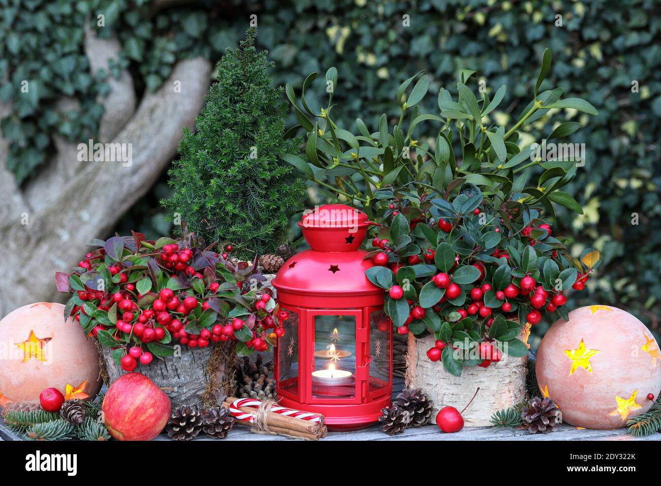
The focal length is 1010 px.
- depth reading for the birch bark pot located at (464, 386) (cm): 95.1
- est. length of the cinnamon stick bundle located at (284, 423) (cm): 9.7
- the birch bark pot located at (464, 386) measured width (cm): 11.4
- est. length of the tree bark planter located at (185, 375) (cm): 12.2
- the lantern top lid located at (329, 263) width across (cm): 10.1
